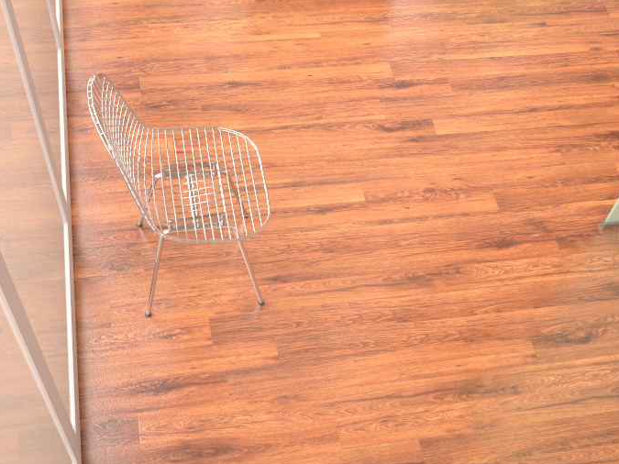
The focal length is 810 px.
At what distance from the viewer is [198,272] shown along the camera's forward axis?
3278 millimetres

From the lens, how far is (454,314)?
325 centimetres

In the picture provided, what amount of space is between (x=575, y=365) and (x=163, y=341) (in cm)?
161

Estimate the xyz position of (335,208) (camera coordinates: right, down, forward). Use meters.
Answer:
(0.11, -0.10, 3.55)

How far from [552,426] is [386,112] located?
1707 mm

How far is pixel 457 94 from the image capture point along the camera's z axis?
406 cm

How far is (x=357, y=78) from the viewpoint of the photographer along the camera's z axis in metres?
4.07

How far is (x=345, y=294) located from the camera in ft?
10.7

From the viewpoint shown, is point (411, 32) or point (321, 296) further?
point (411, 32)

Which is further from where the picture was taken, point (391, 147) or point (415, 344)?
point (391, 147)

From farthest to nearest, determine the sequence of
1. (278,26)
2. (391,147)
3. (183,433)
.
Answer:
(278,26)
(391,147)
(183,433)

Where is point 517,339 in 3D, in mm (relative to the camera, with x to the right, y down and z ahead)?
(829, 426, 3191)

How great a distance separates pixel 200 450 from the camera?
279cm

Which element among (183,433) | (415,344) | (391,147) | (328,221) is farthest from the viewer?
(391,147)

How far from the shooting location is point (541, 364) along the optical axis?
313cm

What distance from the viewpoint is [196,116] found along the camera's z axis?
3830 millimetres

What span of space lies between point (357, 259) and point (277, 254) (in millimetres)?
332

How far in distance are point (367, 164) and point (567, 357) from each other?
1232 millimetres

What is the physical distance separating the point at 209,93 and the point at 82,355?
1.48m

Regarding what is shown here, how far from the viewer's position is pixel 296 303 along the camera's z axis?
127 inches

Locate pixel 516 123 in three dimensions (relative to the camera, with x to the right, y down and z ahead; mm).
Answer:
(986, -509, 3965)

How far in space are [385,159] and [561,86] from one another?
1.06 metres
